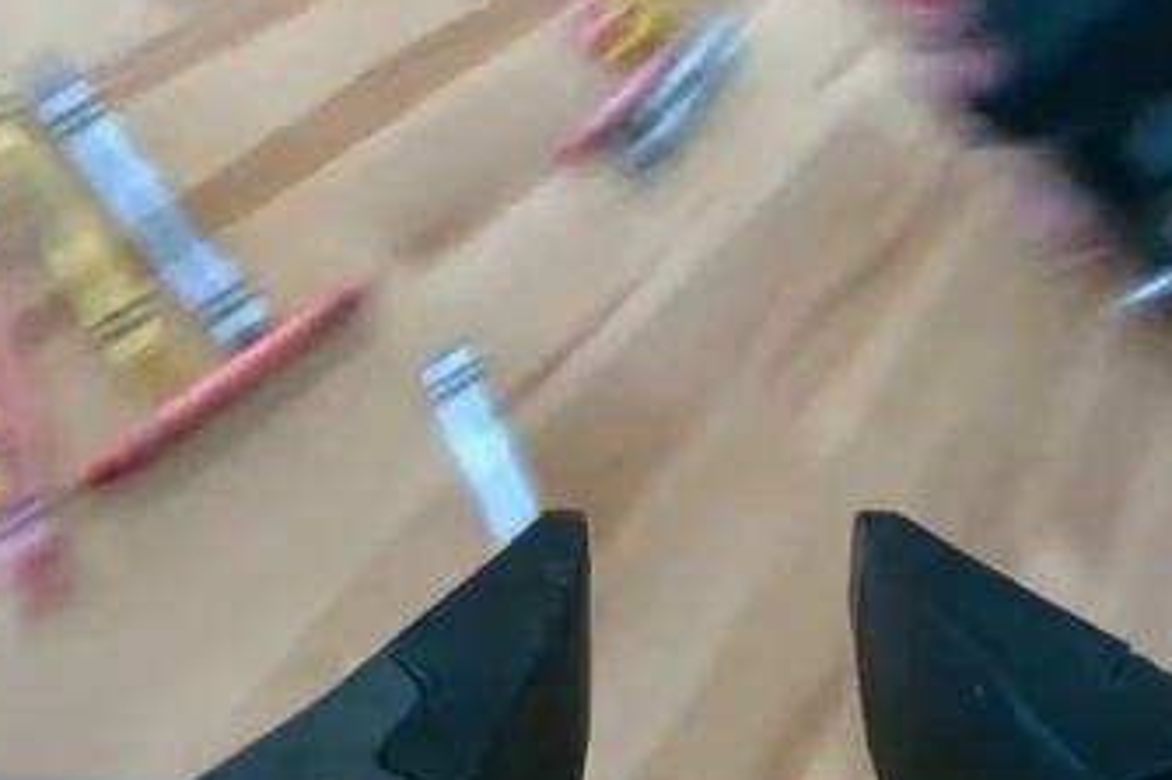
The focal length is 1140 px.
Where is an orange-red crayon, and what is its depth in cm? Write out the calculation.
Position in the image: (253, 365)
Opposite edges: (78, 487), (366, 288)
Span in pixels = √((366 - 78)² + (487 - 288)²) = 350 px
Physical span ≈ 9.1 cm
Distance from the camera = focal length · physical span / span in pixels = 1140 · 9.1 / 350 = 29.6 cm
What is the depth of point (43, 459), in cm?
25.3
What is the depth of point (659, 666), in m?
0.316
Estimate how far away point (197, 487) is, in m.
0.269
